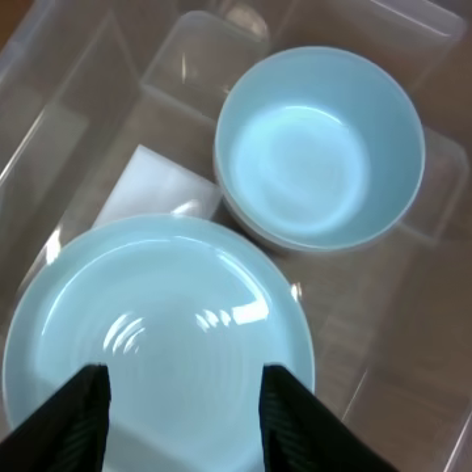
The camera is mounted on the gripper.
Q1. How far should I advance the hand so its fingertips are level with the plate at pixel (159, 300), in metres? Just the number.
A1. 0.160

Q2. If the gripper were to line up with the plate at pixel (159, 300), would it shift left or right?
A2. left

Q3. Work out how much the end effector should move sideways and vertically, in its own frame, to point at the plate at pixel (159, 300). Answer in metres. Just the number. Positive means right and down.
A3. -0.013, 0.082

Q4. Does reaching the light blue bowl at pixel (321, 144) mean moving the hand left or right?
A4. right

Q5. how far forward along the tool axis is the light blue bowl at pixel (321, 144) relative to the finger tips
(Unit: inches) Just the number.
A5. 8.1

